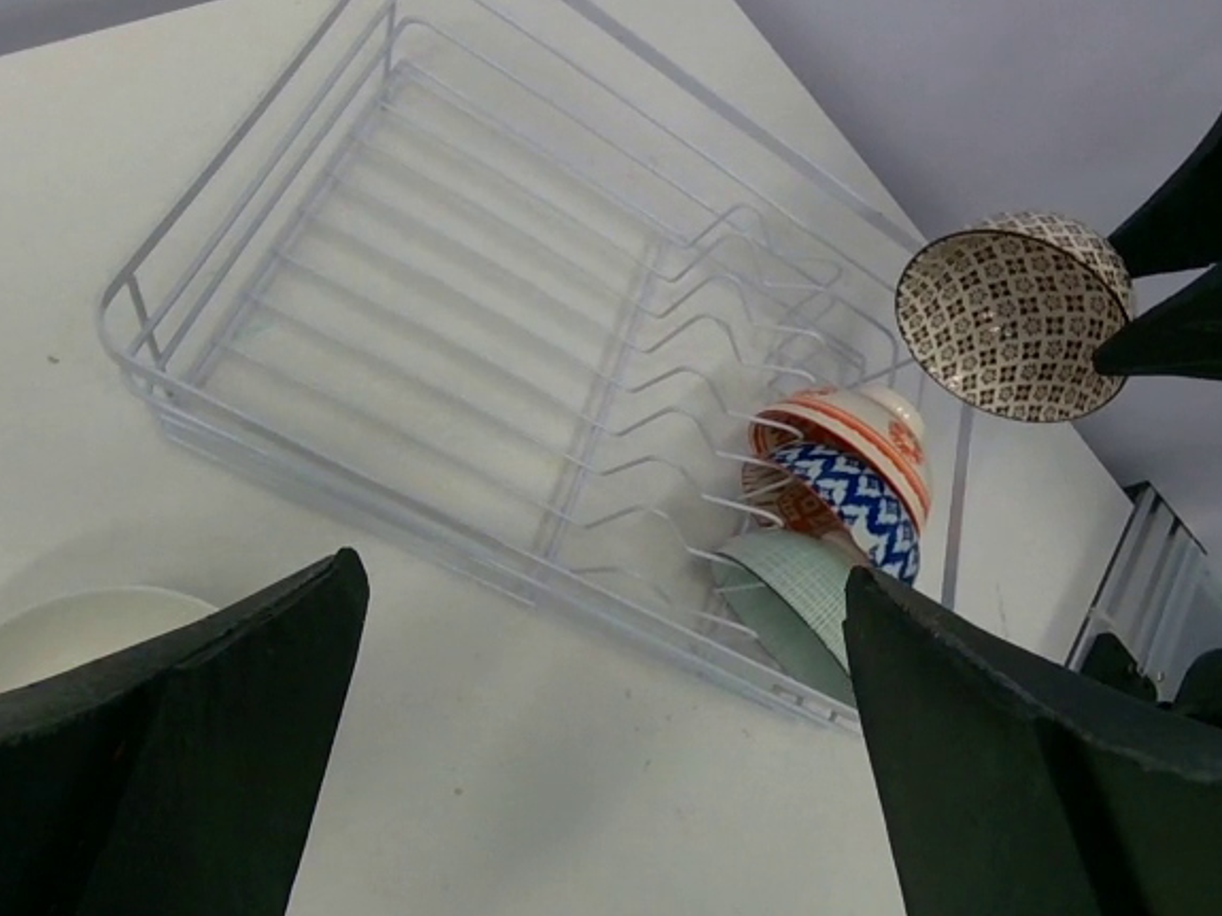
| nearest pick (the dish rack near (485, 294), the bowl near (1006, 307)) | The bowl |
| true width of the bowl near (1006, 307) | 10.5 centimetres |
